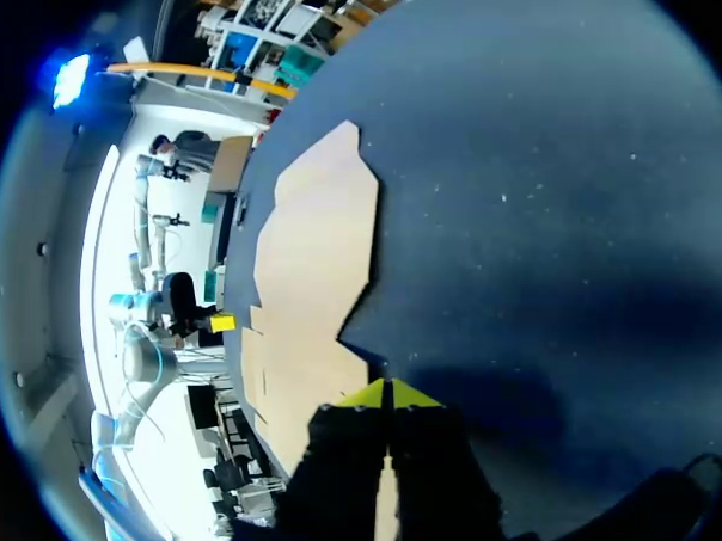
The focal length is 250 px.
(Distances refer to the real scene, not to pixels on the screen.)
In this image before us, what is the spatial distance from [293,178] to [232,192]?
1172mm

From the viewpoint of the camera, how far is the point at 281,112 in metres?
0.485

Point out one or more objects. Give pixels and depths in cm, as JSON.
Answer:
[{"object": "cardboard", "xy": [314, 253], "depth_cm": 20.9}]

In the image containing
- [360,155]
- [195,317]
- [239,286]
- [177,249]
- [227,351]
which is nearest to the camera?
[360,155]

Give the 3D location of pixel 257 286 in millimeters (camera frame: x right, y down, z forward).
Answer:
(-152, 21, 344)

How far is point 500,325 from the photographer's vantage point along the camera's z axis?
8.4 cm

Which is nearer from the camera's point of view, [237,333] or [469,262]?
[469,262]

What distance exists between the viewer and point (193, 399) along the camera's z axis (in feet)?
4.673

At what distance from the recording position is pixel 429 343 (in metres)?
0.110

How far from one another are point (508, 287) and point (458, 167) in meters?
0.063

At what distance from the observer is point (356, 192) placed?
0.555ft

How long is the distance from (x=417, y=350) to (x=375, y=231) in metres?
0.075

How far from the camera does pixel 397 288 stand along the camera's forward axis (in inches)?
5.18

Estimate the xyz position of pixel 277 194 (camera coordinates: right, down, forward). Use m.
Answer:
(-0.118, -0.108, 0.329)

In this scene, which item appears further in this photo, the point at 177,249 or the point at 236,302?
the point at 177,249

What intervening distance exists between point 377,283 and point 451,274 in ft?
0.163

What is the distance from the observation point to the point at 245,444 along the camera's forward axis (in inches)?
91.62

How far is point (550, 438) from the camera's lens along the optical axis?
0.185 feet
